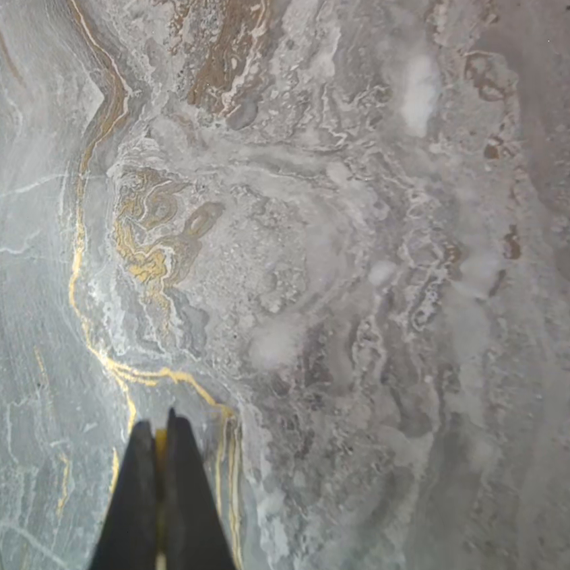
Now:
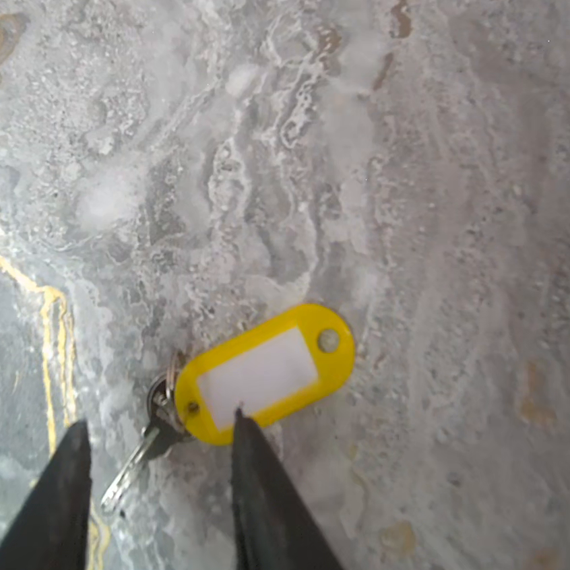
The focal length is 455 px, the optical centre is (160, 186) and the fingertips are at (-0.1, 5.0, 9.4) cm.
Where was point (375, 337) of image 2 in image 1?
[488, 498]
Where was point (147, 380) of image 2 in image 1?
[296, 494]
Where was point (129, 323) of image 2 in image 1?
[284, 445]
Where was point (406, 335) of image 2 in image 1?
[516, 502]
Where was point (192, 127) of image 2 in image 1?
[341, 302]
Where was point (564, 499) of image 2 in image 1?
out of view
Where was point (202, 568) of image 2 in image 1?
out of view
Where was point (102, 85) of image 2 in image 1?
[275, 261]
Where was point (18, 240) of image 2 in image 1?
[205, 365]
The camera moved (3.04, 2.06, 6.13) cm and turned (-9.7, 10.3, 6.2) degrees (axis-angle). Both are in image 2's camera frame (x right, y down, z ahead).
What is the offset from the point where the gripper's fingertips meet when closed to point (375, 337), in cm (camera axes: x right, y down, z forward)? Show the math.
Same point in image 1: (488, 498)
Lens distortion: small, but non-square pixels can throw off triangulation
Estimated depth ≈ 11.9 cm
Right of the camera ≈ 5.6 cm
Down from the camera ≈ 3.7 cm
From the fingertips = (right, down, depth) − fingertips = (5.6, 3.7, 11.9) − (-0.1, 5.0, 9.4) = (5.7, -1.3, 2.5) cm
Between the fingers? no
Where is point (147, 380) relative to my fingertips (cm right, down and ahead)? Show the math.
Same point in image 1: (296, 494)
Lens distortion: small
Corrected for the turn = (296, 494) rotated by (9.7, -10.3, -6.2) degrees = (227, 373)
Disparity in x = 227 − 147 = 80 px
Pixels from centre = 227 − 160 = 67 px
Depth = (focal length × move right − pixels from centre × move ahead) / disparity = (455 × 3.04 − 67 × 6.13) / 80 = (1383.2 − 410.71) / 80 = 972.49 / 80 = 12.2 cm
Right of the camera ≈ -0.3 cm
Down from the camera ≈ 4.8 cm
From the fingertips = (right, down, depth) − fingertips = (-0.3, 4.8, 12.2) − (-0.1, 5.0, 9.4) = (-0.2, -0.2, 2.8) cm
Between the fingers? no
